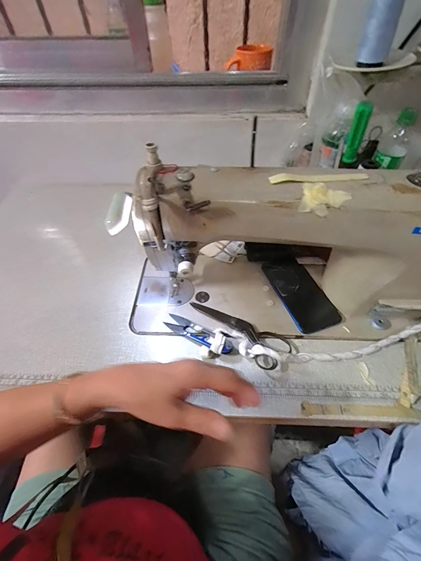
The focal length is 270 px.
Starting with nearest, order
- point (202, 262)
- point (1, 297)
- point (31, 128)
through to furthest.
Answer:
point (202, 262)
point (31, 128)
point (1, 297)

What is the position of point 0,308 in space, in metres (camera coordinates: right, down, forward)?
(-0.928, 0.123, 1.188)

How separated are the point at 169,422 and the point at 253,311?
248 millimetres

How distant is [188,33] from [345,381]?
1.434 m

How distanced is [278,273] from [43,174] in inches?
27.58

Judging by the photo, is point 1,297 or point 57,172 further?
point 1,297

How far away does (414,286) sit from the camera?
1.225ft

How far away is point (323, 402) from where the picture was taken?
0.359 m

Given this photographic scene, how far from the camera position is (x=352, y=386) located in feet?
1.217

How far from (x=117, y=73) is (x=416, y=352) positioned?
2.573 ft

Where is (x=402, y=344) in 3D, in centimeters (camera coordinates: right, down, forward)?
(29.2, 9.8, 40.8)

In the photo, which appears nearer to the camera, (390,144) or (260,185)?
(260,185)

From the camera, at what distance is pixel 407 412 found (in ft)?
1.139

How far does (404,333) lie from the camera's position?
0.399 metres

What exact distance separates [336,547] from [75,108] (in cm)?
91.5

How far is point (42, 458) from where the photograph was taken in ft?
1.523

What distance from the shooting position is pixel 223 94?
1.958 feet

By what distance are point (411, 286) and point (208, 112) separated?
0.526 metres

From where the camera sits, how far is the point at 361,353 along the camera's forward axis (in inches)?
15.57

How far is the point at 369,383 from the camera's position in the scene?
0.374 m

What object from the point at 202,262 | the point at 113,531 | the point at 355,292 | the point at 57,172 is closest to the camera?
the point at 113,531

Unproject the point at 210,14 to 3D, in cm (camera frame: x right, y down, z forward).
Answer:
(0.1, -108.6, 109.9)

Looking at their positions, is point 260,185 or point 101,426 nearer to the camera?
point 260,185
